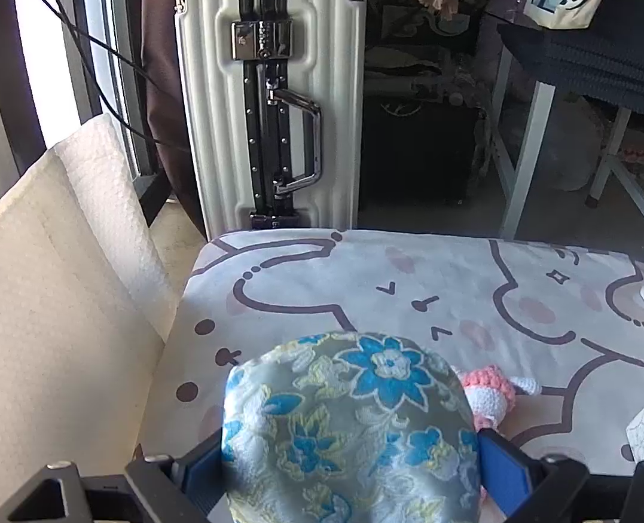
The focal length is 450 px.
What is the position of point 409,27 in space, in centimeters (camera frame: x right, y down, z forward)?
(24.1, -70.8, 118.1)

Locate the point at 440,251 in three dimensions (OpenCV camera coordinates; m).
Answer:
(0.155, -0.015, 0.570)

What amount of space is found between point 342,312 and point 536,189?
0.851 metres

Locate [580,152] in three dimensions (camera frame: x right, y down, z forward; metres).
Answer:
(0.685, -0.320, 1.039)

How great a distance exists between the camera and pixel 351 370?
0.126 meters

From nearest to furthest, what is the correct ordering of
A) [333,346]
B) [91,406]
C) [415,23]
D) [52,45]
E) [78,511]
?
[78,511], [333,346], [91,406], [52,45], [415,23]

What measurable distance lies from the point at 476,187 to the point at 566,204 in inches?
11.22

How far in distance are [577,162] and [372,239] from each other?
32.19 inches

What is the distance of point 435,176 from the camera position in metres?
0.943

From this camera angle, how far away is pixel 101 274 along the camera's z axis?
0.403 meters

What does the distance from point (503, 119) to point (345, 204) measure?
770 millimetres

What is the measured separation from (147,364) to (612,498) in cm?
46.2

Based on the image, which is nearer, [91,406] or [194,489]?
[194,489]

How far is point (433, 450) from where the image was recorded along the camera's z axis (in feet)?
0.367

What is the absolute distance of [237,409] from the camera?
0.387ft

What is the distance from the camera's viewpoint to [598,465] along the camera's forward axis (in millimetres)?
326

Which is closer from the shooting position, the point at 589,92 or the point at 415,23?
the point at 589,92

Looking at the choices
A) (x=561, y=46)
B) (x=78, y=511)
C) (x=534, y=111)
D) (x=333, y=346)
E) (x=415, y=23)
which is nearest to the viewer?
(x=78, y=511)

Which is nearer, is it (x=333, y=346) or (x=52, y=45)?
(x=333, y=346)

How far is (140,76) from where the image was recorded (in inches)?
22.64

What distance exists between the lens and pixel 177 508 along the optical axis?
0.071 m

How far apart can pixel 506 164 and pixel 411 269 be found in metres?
0.441

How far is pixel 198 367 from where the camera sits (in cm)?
44.2
